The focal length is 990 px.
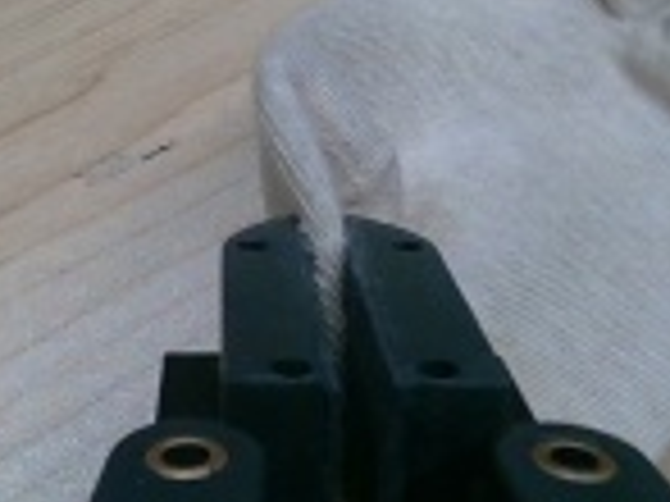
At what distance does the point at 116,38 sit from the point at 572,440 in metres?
0.14

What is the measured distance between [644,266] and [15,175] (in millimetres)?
101

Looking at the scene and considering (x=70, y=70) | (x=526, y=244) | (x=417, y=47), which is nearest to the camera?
(x=526, y=244)

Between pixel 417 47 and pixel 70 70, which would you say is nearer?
pixel 417 47

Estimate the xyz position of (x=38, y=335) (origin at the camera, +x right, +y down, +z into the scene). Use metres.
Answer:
(-0.046, 0.013, 0.148)

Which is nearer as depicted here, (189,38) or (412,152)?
(412,152)

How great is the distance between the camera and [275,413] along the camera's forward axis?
0.08m

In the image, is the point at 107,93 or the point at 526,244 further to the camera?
the point at 107,93

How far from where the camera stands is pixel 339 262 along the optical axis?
0.358 feet

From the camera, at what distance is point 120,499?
0.220 feet

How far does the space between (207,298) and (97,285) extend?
0.02 meters

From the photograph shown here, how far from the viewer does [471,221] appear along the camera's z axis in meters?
0.14

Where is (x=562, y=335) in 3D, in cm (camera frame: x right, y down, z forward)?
(2.8, 1.1, 12.8)

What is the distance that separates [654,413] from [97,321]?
0.262 ft

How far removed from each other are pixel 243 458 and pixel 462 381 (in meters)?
0.02

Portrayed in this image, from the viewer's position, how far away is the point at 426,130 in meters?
0.15

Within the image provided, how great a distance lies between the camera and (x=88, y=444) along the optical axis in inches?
5.47

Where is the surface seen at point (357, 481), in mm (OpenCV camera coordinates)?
(2, 21, 89)

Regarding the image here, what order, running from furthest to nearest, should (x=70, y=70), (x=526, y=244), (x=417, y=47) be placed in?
(x=70, y=70) → (x=417, y=47) → (x=526, y=244)

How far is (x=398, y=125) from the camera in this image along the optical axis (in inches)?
5.82

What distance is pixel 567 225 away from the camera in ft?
0.47

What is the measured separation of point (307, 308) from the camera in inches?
3.63

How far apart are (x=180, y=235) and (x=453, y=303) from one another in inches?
3.15
